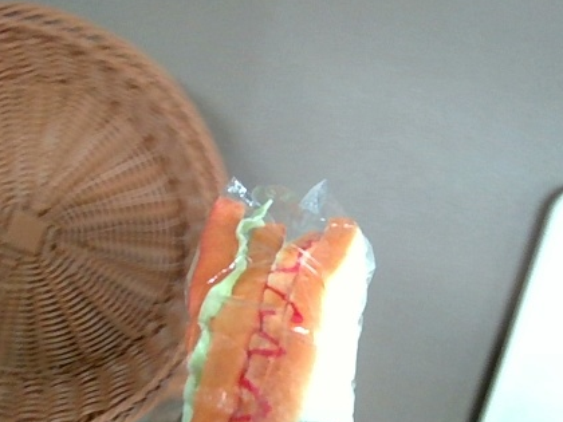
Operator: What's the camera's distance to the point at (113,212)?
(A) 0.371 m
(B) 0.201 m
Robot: A
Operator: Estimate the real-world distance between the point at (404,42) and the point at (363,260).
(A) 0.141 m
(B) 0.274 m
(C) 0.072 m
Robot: B
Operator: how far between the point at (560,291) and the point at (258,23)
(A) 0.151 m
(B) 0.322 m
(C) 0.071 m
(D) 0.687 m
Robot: B
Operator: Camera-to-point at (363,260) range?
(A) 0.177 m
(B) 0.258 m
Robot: A
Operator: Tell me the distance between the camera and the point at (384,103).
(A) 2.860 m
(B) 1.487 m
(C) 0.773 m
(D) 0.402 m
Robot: D
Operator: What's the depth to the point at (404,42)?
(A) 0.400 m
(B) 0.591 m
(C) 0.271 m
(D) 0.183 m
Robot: A
